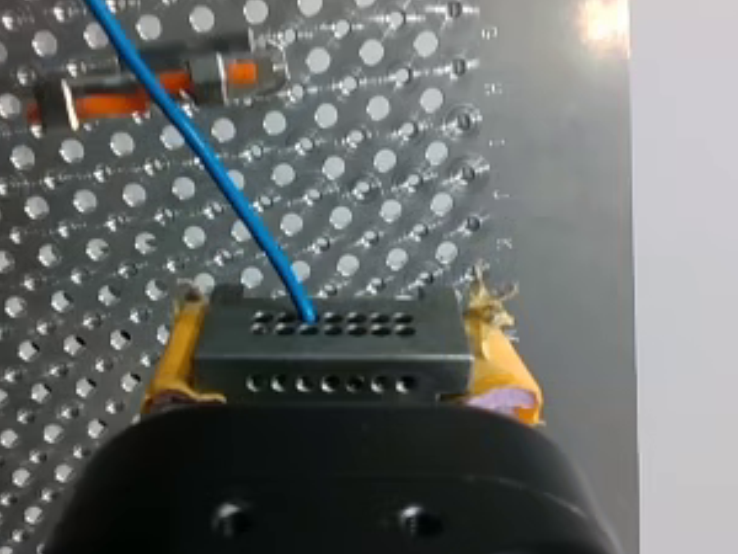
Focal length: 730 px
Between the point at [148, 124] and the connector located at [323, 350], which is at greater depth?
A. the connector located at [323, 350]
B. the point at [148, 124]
B.
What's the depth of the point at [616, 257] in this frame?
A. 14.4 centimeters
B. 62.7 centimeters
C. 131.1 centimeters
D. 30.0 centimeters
D.
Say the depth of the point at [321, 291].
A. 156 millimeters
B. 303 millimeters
B.
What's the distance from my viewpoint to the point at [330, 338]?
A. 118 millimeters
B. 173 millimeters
A.
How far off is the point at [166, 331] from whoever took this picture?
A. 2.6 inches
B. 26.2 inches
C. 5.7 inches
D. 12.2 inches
D.
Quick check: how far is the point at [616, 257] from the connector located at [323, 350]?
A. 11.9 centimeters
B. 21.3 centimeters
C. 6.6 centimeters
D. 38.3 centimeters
B.
